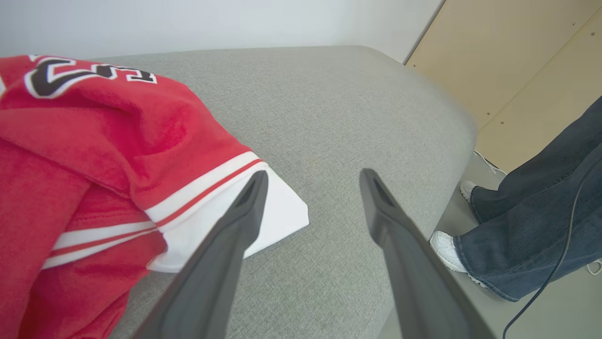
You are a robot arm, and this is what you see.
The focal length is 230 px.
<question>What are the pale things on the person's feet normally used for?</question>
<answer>Protecting feet while walking.</answer>
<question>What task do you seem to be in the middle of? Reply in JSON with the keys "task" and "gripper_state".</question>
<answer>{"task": "possibly picking up or folding a red and white garment", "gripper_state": "open"}</answer>
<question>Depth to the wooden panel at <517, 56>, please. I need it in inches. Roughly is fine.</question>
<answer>37 inches from the camera.</answer>
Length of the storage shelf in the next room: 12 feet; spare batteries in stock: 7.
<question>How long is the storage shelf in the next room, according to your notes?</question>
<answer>The storage shelf in the next room is 12 feet long.</answer>
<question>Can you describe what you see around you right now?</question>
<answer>A crumpled red garment with white stripes and black-and-white lettering lies on a grey surface with a rounded edge, to the left of my open gripper. On the right, someone in dark blue jeans and pale shoes is partly in view, near a dangling dark cable. Behind them are a pale wall and light wood-coloured panels.</answer>
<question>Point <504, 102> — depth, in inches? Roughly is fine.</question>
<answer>Maybe 40 inches.</answer>
